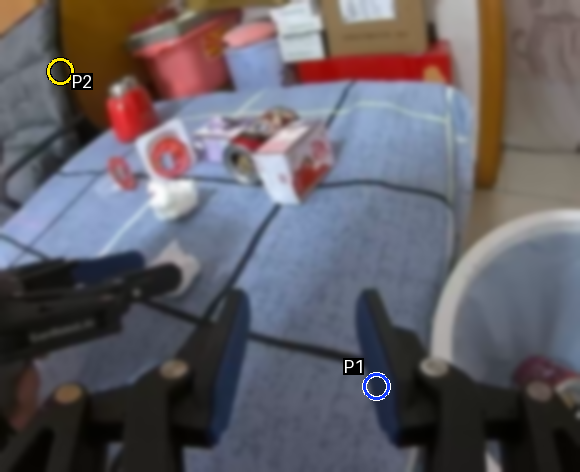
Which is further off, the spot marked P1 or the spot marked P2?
the spot marked P2
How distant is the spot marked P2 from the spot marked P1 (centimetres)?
80.3 centimeters
